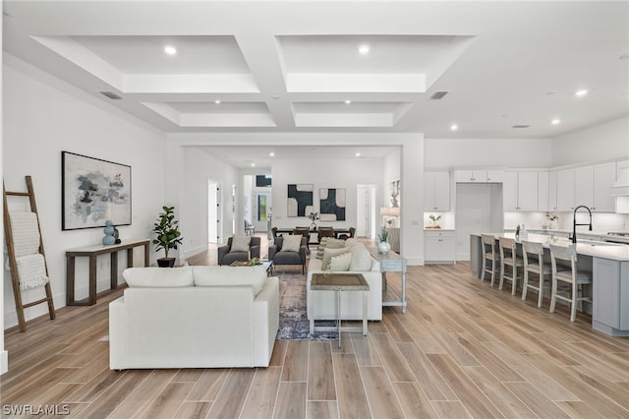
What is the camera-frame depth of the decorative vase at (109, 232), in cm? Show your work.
Edge pixels: (108, 220), (108, 245)
Physical span parallel to the image plane ≈ 39.2 cm
Apparent span = 245 - 220 = 25 px
Focal length ≈ 320 px
Depth = focal length · physical span / apparent span = 320 · 39.2 / 25 = 501.8 cm
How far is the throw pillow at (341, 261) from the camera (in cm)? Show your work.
Edge pixels: (330, 262), (350, 261)
Physical span parallel to the image plane ≈ 25.3 cm
Apparent span = √((350 - 330)² + (262 - 261)²) = 20 px
Depth = focal length · physical span / apparent span = 320 · 25.3 / 20 = 404.8 cm
